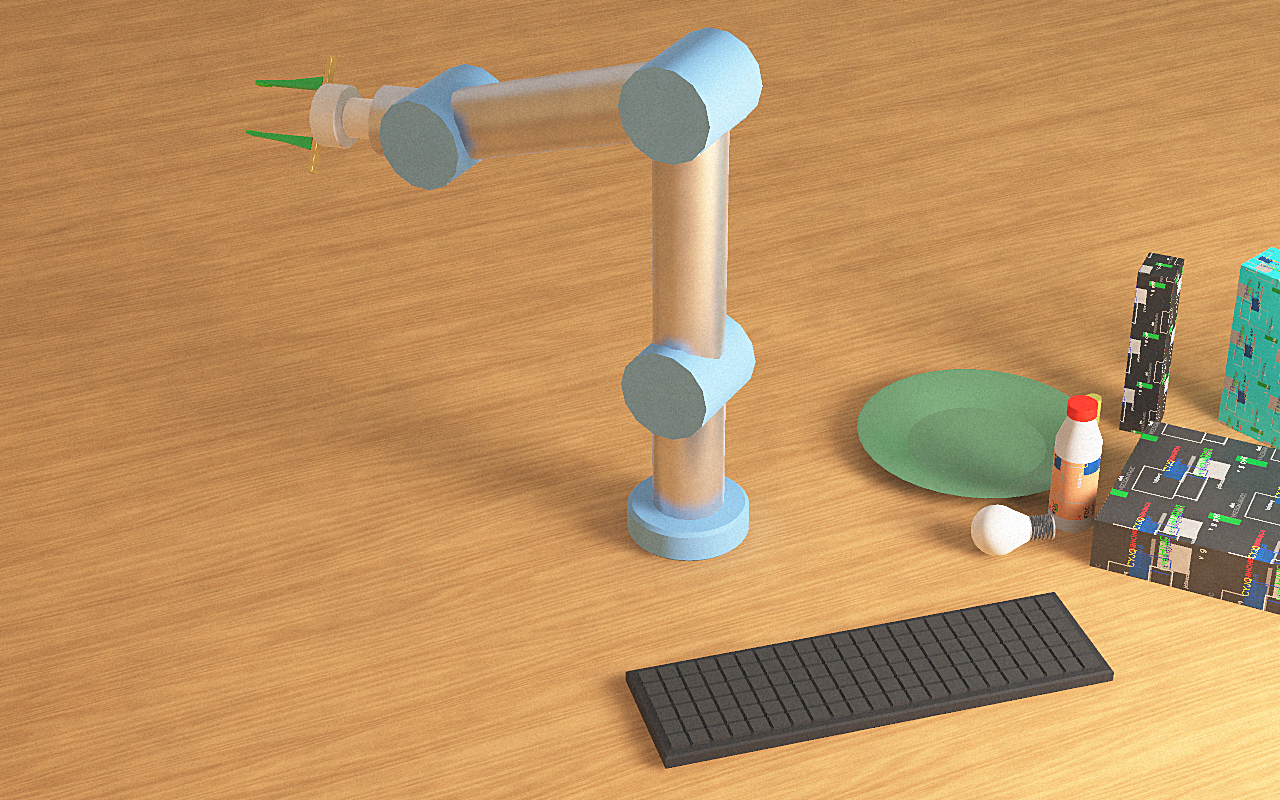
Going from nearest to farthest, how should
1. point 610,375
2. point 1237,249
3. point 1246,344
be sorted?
1. point 1246,344
2. point 610,375
3. point 1237,249

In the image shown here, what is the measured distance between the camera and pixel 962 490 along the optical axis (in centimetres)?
240.3

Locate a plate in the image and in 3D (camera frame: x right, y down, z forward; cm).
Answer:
(966, 432), at (35.4, 3.5, 251.9)

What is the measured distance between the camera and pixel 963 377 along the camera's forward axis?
8.498ft

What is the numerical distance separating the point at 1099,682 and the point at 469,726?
58.4cm

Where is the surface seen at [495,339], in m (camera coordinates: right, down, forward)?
(-0.168, -0.070, 2.705)

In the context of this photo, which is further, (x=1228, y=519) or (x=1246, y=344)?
(x=1246, y=344)

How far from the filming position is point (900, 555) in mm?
2333

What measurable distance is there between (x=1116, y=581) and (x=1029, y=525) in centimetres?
10.1

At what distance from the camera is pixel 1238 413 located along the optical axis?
8.244 feet

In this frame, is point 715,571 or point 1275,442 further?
point 1275,442

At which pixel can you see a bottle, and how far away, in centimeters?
(1076, 466), 232.3 centimeters

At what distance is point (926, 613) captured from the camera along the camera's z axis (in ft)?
7.385

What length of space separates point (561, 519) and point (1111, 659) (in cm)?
57.6

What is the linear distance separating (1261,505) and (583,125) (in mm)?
772

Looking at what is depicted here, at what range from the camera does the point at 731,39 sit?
6.969 ft

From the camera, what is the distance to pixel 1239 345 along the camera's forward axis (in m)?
2.477

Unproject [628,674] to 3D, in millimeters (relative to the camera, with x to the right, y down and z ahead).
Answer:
(-11, 255, 2153)

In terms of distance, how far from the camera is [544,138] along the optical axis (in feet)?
7.249
